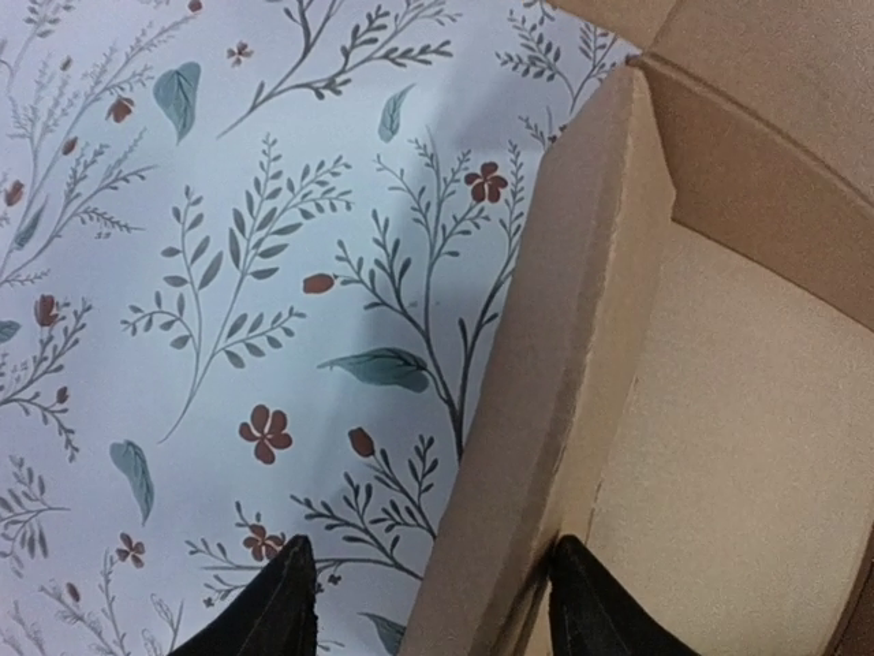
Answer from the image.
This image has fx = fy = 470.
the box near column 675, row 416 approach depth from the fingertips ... 0.058 meters
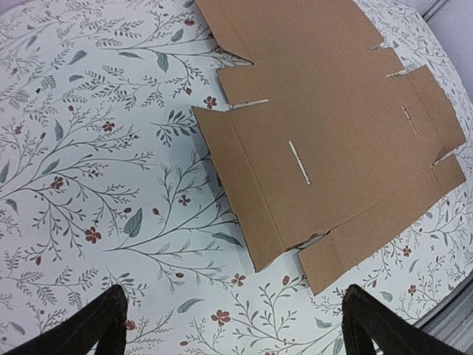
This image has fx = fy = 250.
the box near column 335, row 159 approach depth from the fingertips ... 0.232 meters
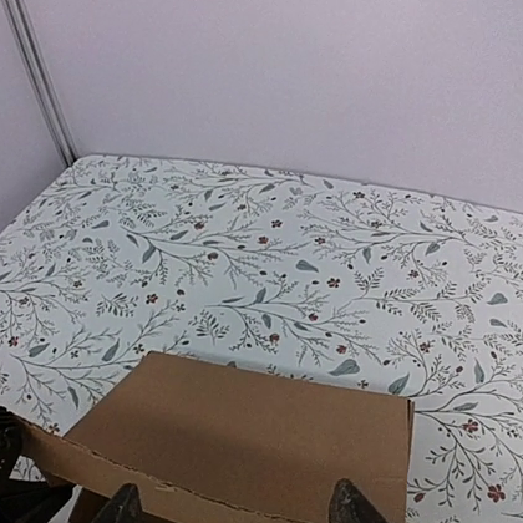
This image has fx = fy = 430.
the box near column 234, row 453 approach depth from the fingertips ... 0.149 meters
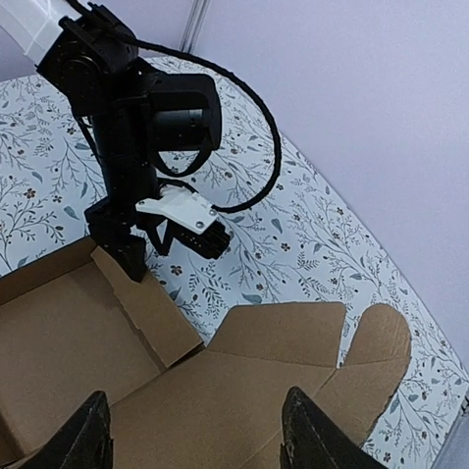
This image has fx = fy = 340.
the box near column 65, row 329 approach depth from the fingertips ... 0.238 meters
